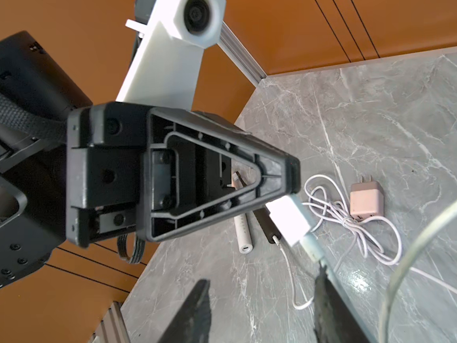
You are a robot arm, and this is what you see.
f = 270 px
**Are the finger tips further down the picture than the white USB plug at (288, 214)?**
Yes

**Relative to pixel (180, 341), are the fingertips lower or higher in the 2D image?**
Higher

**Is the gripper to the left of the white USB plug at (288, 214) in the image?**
Yes

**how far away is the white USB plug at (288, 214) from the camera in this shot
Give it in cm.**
11.9

